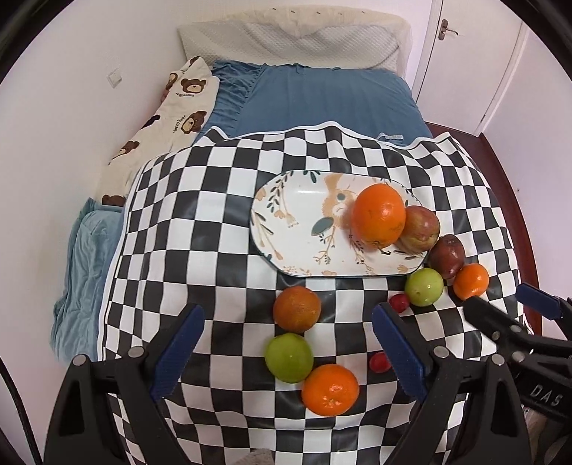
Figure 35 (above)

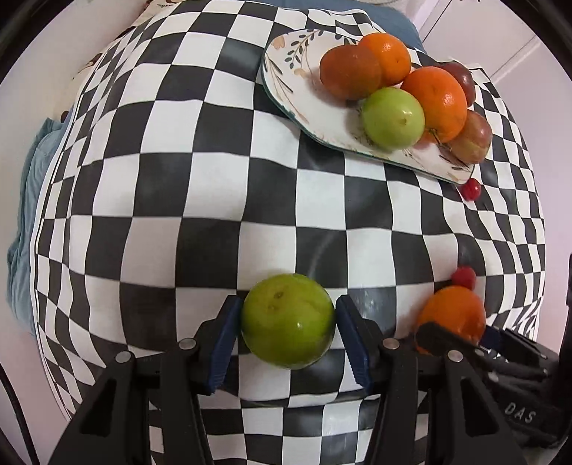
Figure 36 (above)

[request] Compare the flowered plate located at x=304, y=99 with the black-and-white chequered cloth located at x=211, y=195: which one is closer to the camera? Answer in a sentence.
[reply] That's the black-and-white chequered cloth.
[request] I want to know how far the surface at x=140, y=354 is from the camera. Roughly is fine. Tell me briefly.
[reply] Around 111mm.
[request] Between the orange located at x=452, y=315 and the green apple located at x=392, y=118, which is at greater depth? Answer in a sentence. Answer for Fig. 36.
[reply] The green apple is further away.
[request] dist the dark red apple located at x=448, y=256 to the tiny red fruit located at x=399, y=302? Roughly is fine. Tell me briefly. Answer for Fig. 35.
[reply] Close to 102mm.
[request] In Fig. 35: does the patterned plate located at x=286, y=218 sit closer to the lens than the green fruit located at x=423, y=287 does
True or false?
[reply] False
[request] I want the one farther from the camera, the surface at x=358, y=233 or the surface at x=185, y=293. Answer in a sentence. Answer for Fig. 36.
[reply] My answer is the surface at x=358, y=233.
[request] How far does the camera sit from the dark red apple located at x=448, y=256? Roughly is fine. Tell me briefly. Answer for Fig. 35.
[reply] 267mm.
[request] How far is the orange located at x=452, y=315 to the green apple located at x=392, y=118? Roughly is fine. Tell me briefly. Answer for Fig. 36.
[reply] 144mm
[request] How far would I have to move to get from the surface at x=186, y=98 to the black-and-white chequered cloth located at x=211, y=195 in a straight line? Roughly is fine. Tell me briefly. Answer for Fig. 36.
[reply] Estimated: 82mm.
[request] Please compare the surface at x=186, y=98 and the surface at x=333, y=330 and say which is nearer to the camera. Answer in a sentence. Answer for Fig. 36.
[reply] The nearer one is the surface at x=333, y=330.
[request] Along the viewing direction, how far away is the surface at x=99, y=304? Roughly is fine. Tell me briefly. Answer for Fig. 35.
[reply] Roughly 304mm from the viewpoint.
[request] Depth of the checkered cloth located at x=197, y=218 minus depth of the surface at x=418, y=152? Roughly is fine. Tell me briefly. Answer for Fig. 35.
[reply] Looks like -98mm.
